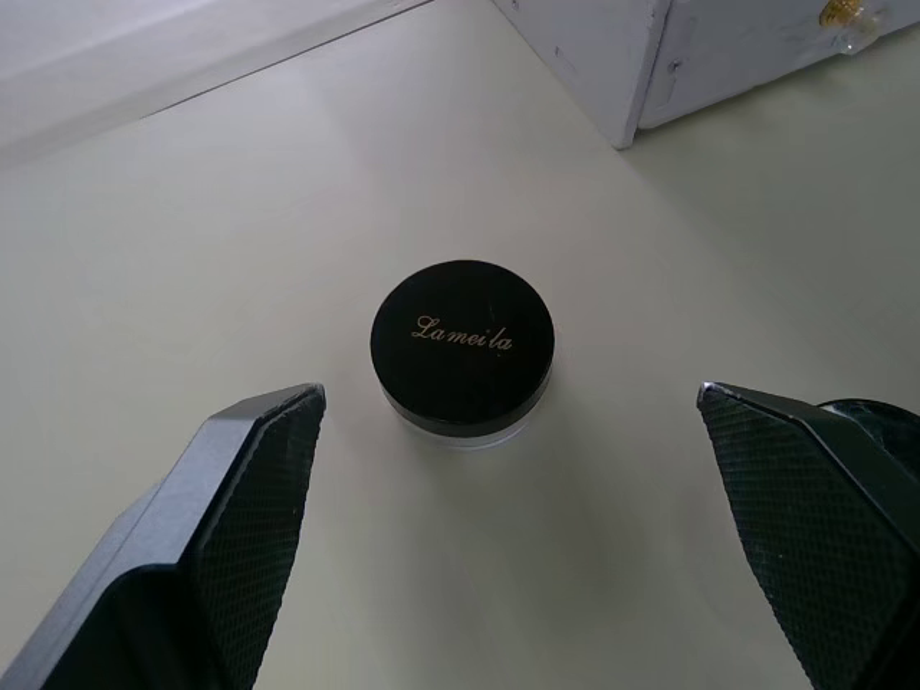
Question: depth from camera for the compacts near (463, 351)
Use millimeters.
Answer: about 153mm

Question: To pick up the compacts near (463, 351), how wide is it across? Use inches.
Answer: about 2.0in

